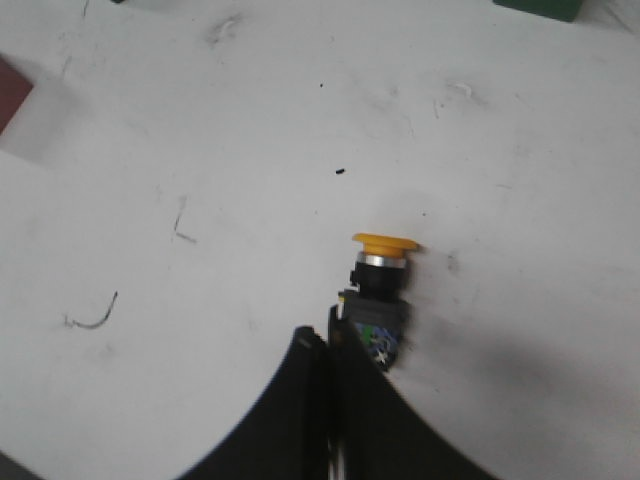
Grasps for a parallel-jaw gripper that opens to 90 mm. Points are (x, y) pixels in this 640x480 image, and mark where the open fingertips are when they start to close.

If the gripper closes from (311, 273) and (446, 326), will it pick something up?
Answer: Yes

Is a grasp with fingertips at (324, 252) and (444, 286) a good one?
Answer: Yes

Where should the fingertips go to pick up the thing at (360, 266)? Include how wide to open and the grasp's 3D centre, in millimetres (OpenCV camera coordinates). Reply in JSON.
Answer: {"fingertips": [[326, 280], [429, 313]], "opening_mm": 64, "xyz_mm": [36, 40, 293]}

